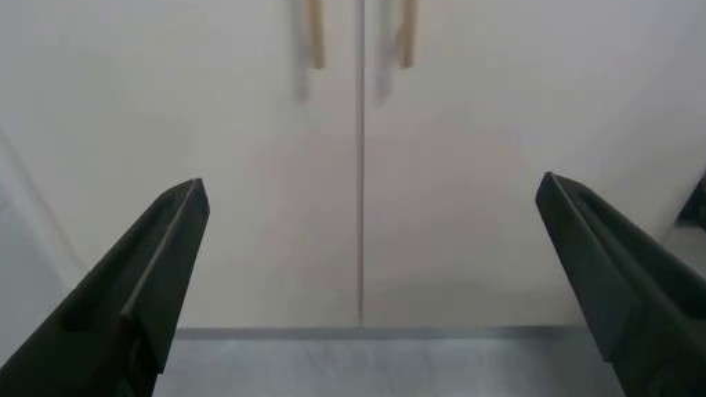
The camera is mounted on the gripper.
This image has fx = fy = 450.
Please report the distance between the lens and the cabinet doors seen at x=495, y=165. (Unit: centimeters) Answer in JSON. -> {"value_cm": 51.2}
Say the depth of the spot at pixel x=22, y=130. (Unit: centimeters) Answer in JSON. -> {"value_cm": 45.9}
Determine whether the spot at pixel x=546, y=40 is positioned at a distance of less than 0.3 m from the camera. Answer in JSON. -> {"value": false}
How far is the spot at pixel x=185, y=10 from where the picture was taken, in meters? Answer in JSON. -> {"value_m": 0.386}
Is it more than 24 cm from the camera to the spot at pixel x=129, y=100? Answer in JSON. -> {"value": true}
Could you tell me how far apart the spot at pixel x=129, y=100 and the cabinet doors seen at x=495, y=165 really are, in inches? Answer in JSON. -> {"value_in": 15.6}
